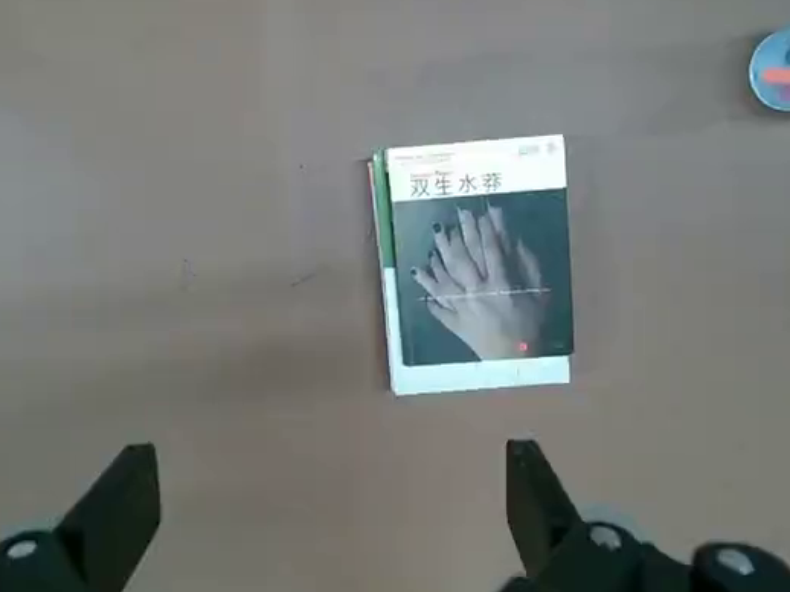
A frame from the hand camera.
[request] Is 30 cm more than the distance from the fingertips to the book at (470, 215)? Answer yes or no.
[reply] No.
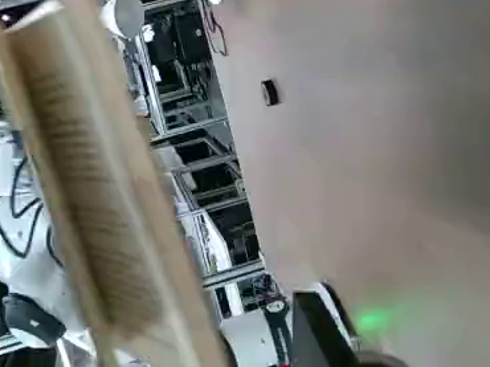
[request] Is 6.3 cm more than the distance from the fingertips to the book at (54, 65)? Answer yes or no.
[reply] No.
